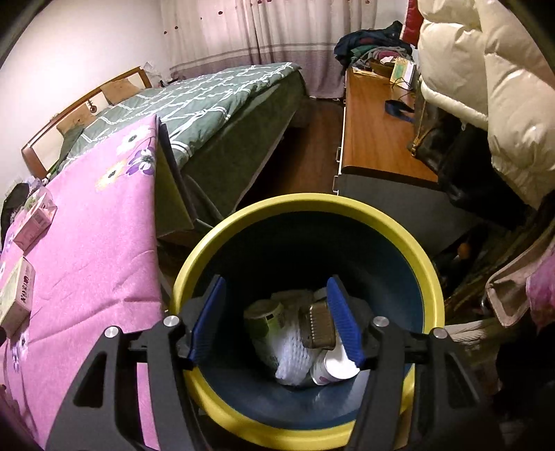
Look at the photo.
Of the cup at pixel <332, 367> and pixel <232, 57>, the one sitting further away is pixel <232, 57>.
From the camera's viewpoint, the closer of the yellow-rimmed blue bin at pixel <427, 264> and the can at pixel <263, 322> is the yellow-rimmed blue bin.
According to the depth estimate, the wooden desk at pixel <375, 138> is 20.9 inches from the camera.
